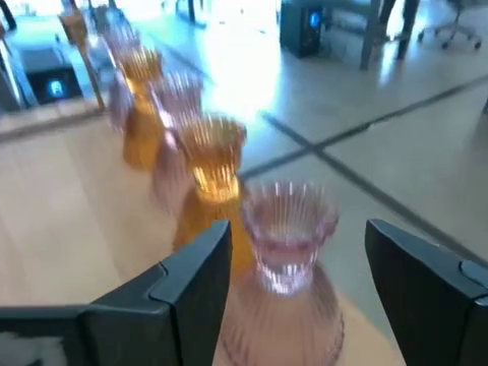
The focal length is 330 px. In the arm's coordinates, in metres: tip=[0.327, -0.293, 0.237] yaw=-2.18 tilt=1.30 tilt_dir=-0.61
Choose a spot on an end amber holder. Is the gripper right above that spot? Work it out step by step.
End amber holder: at (209, 135)
Spot straight below the gripper: (300, 339)
Gap right in the image ≈ -0.044 m
Gap up in the image ≈ 0.078 m
Image right, in the arm's axes = (cos(yaw), sin(yaw)) = (cos(-2.18), sin(-2.18)) = (-0.572, -0.820)
Image up, in the arm's axes = (-sin(yaw), cos(yaw)) = (0.820, -0.572)
Move = gap right × image right + gap up × image up = -0.044 × (-0.572, -0.820) + 0.078 × (0.820, -0.572) = (0.089, -0.009) m
Target = tip + move = (0.327, -0.293) + (0.089, -0.009) = (0.416, -0.302) m
Distance to move = √(0.089² + (-0.009)²) = 0.089 m
Lined up (within 0.02 m)? 0.089 ≥ 0.02, so no
